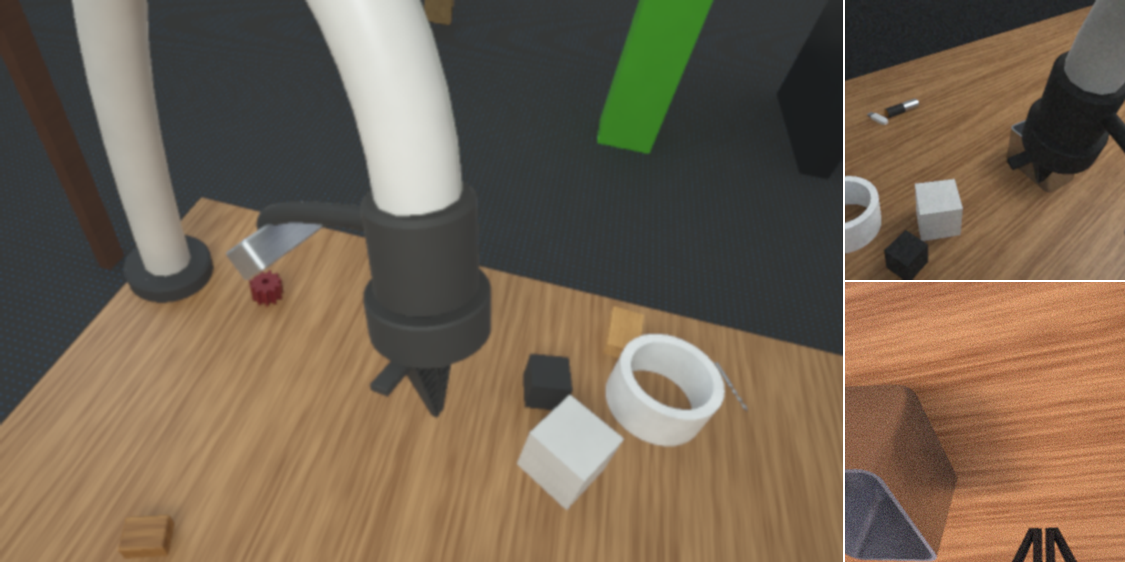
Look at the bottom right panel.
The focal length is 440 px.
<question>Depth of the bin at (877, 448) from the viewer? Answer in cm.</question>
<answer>26.2 centimeters</answer>
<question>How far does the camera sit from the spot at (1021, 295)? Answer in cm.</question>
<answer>22.8 centimeters</answer>
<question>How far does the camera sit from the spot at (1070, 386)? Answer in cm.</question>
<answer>26.8 centimeters</answer>
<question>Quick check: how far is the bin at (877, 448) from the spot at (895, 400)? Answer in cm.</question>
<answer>3.7 centimeters</answer>
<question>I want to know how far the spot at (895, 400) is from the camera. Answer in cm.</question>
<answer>28.6 centimeters</answer>
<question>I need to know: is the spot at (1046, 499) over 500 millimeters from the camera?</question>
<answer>Nope</answer>
